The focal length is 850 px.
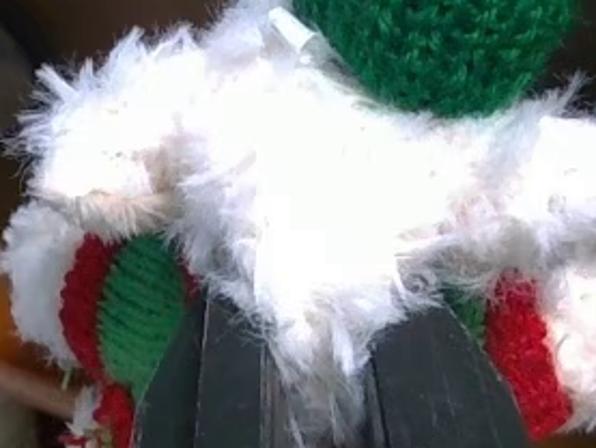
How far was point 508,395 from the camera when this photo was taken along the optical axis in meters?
0.080

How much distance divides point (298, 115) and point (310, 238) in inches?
0.72

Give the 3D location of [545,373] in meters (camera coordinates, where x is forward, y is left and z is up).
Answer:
(0.109, -0.031, -0.019)

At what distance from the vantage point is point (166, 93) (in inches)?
4.51

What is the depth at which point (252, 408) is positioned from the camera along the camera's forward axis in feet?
0.253

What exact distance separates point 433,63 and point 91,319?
0.215 ft

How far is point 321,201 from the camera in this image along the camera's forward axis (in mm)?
98

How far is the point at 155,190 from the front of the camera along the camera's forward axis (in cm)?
11.0

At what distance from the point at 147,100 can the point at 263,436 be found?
0.189 feet

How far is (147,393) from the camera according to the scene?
0.269 feet

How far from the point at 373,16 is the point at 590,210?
0.118 ft

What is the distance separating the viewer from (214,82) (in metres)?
0.111

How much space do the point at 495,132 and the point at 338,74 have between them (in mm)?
21

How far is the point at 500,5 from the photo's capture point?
9.8 cm

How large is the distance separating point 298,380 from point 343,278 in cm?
1.2

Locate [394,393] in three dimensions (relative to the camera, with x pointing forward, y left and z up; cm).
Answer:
(8.0, -0.9, -1.6)

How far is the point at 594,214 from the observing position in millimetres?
107

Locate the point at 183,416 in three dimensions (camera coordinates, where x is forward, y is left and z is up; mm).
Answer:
(79, 11, -18)
